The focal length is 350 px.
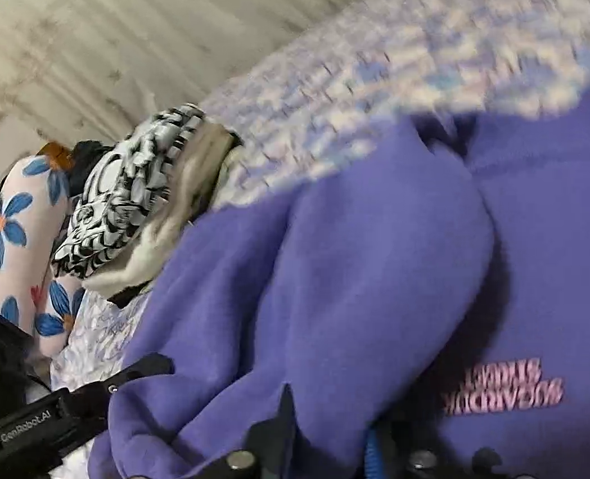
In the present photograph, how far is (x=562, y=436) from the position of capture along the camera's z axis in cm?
7.8

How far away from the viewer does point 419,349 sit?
102 mm

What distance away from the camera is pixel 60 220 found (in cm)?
90.6

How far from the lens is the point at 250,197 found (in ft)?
1.42

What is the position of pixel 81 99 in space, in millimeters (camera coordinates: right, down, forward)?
(-960, -672, 1246)

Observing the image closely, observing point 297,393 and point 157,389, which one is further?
point 157,389

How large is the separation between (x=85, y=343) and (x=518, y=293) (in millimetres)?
746

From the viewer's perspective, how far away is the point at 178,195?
47.2cm

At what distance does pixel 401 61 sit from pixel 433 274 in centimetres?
40.5

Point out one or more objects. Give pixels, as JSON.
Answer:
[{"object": "blue-flowered pillow", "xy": [25, 249]}]

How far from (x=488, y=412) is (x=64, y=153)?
1801 millimetres

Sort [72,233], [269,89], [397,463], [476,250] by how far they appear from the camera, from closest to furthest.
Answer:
[397,463] → [476,250] → [72,233] → [269,89]

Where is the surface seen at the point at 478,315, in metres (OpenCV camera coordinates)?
(0.077, 0.030, 0.128)

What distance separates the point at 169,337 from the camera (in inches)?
8.62

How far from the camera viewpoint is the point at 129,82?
4.136 feet

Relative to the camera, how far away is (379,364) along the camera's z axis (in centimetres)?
10.0

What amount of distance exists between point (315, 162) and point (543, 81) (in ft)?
0.83
